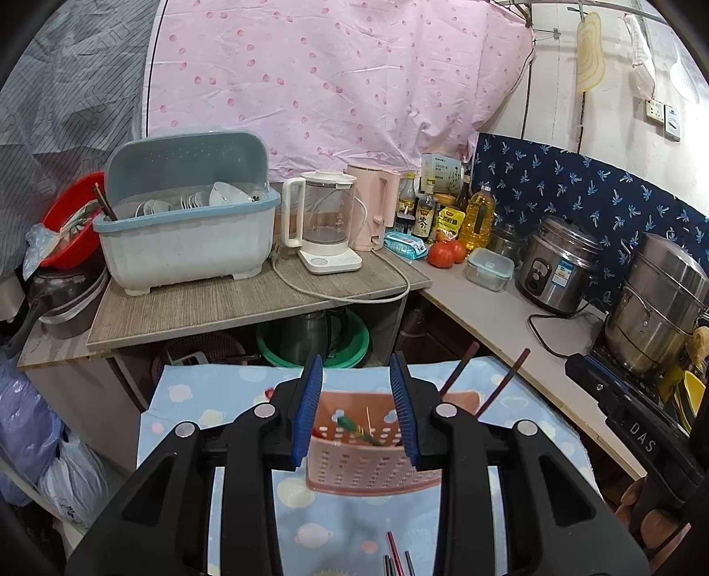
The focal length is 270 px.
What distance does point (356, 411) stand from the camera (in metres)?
0.27

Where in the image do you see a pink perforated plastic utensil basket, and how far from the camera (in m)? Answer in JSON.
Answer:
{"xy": [368, 470], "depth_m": 0.234}

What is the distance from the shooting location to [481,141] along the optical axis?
3.334ft

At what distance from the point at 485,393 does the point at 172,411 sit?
1.788ft

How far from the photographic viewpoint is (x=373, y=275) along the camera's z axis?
667mm

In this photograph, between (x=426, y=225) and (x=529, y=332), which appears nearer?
(x=529, y=332)

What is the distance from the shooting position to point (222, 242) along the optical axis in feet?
1.57

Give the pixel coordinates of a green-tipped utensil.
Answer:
(350,426)

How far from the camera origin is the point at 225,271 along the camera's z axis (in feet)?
1.74

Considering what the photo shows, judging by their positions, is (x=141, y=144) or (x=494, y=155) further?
(x=494, y=155)

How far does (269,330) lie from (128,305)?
0.42m

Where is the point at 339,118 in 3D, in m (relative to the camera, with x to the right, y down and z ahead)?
(-0.049, -0.518, 0.720)

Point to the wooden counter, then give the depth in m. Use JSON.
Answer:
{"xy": [231, 306], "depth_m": 0.479}

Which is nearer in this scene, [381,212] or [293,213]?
[293,213]

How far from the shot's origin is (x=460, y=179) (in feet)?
3.69

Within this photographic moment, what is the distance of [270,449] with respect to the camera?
0.07 meters

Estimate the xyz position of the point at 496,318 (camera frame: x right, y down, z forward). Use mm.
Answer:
(355, 77, 619)

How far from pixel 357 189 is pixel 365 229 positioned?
0.12 m

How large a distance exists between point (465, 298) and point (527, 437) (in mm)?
669

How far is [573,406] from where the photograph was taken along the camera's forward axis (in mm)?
372
